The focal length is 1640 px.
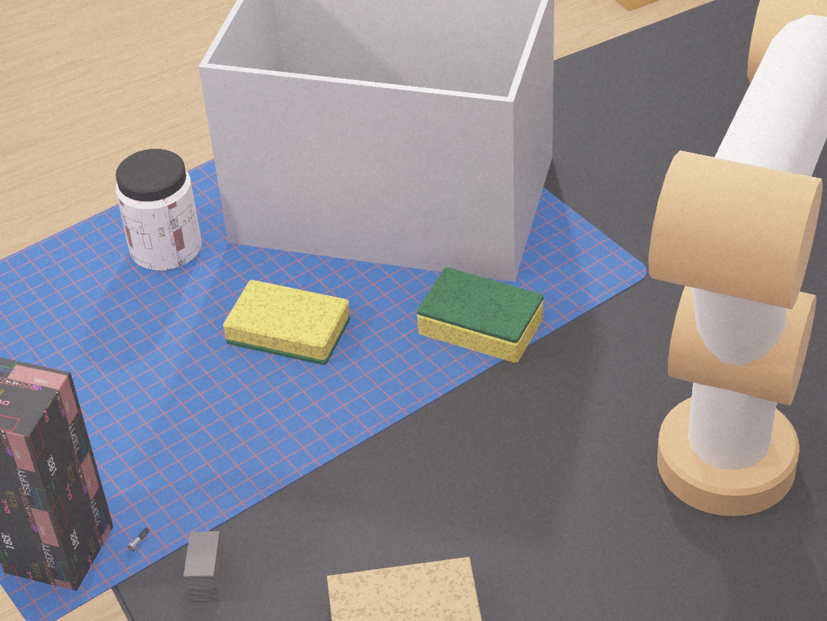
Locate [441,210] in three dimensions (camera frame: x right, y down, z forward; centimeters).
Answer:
(2.7, -9.6, 158.6)

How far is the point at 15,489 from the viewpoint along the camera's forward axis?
51.19 inches

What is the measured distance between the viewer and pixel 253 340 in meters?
1.565

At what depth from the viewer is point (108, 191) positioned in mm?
2852

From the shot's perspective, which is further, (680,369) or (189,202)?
(189,202)

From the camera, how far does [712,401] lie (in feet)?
4.430

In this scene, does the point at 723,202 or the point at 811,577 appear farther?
the point at 811,577

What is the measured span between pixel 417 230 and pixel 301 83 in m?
0.192

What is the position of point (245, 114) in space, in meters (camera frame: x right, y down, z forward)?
(-0.159, -0.186, 1.563)

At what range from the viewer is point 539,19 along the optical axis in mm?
1566

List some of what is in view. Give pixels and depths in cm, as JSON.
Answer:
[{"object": "bolt", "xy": [138, 539], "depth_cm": 140.8}, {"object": "sponge", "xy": [287, 322], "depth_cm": 156.2}]

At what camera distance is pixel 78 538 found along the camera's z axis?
4.472 ft

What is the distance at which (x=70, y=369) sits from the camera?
1568 millimetres

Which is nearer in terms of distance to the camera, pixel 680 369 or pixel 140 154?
pixel 680 369

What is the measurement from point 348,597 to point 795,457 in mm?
402

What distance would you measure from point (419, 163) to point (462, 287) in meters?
0.126

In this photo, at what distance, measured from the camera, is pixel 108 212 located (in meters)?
1.734

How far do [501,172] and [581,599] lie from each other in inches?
16.27
